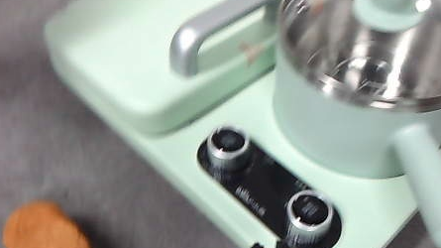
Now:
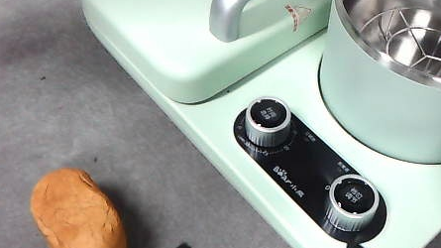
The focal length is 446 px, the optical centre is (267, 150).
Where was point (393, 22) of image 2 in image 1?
[336, 54]
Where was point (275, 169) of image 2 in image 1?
[238, 190]
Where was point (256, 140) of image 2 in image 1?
[218, 165]
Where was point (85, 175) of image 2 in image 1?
[56, 206]
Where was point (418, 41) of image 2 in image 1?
[360, 69]
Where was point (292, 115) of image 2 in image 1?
[251, 140]
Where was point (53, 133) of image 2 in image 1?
[23, 171]
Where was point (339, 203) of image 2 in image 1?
[298, 218]
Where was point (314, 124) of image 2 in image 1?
[271, 147]
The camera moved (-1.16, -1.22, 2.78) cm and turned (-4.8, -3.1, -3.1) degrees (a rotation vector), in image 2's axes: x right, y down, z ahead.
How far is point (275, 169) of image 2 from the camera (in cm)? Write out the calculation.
Match in image 1: (238, 190)
Lens distortion: small
With the camera's turn undone = (238, 190) rotated by (4.8, 3.1, 3.1) degrees = (261, 152)
Disparity in y = 152 - 169 = -17 px
Pixels from centre = 152 - 150 = 2 px
Depth = (focal length * move down - pixels from centre * move ahead) / disparity = (446 * (-1.22) - 2 * 2.78) / (-17) = (-544.12 - 5.56) / (-17) = -549.68 / (-17) = 32.3 cm
